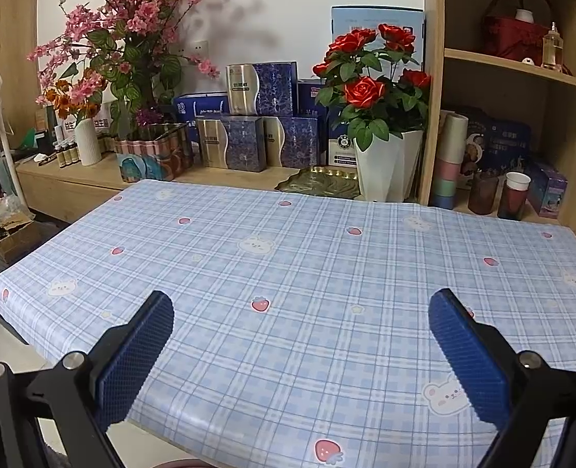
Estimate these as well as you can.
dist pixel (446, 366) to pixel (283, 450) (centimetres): 21
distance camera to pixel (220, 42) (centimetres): 99
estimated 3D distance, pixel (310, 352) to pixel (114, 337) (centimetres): 32
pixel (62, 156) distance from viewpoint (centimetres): 116
